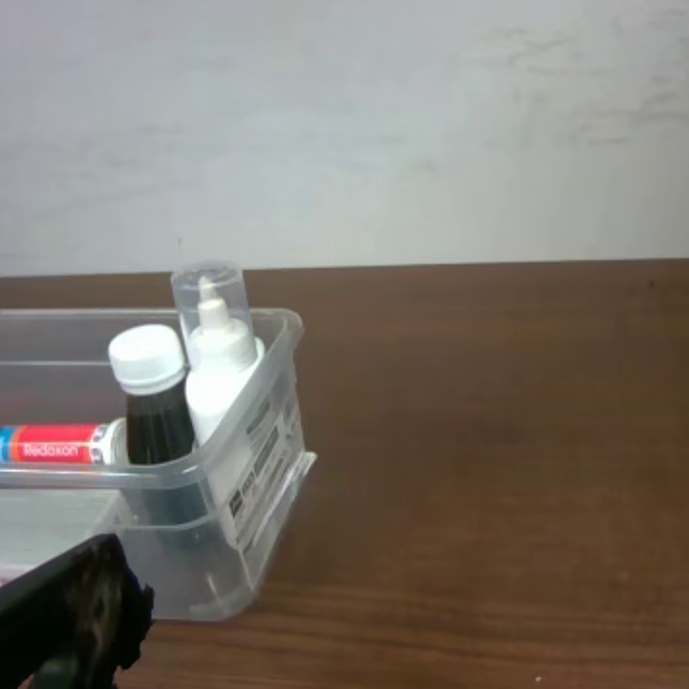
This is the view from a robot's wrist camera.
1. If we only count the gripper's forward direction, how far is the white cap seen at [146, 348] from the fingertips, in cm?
17.4cm
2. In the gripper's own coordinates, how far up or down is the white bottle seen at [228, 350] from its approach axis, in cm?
4.8cm down
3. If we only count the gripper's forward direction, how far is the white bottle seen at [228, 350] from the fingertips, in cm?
17.6cm
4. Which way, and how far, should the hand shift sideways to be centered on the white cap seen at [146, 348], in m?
0.125m left
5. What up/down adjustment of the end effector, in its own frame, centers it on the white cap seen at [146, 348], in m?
0.047m down
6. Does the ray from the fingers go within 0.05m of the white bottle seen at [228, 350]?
no
